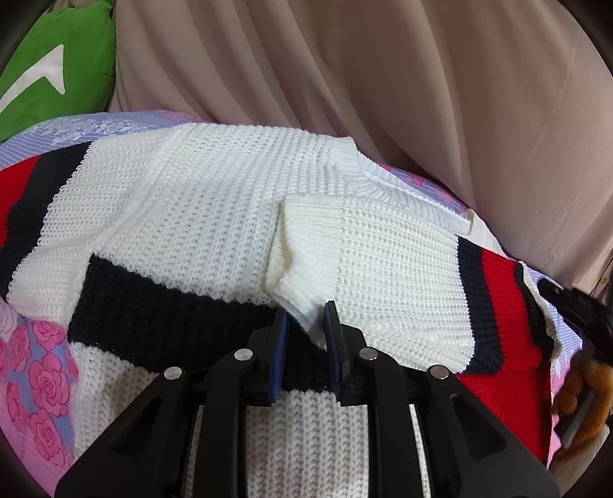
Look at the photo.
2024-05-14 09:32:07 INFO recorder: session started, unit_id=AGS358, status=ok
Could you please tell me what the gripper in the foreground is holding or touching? A white knitted sleeve
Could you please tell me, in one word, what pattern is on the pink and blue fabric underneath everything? Floral
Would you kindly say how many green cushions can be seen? One green cushion
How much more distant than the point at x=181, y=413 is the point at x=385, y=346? ~72 millimeters.
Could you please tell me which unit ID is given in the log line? AGS358
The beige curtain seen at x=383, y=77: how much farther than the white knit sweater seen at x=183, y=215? ~42 millimeters.
